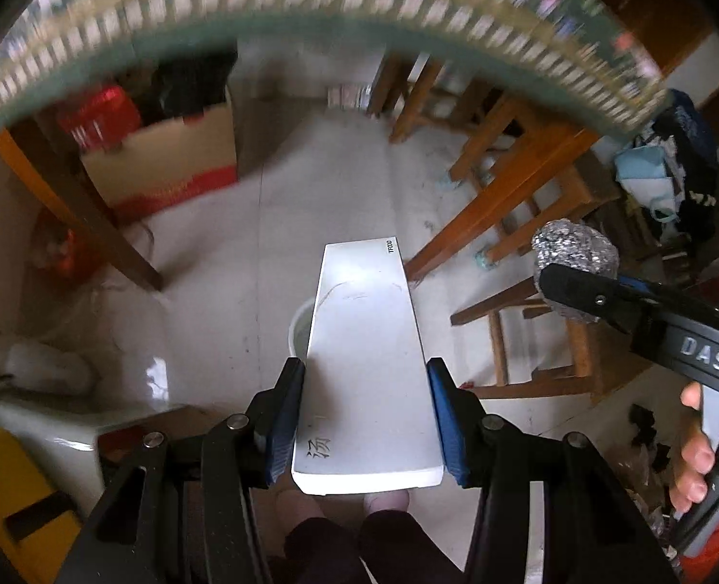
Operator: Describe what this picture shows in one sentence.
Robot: A gripper's jaws are seen from above in a cluttered room with a pale floor, wooden furniture and the edge of a patterned green cloth.
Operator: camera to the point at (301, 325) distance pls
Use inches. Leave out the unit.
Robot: 21.4
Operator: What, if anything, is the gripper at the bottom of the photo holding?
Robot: It is holding a long white box.
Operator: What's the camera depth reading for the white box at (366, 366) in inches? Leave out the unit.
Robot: 4.6
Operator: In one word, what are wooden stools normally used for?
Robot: Sitting
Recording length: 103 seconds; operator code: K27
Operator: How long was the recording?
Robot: 103 seconds
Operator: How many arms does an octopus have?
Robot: Eight arms
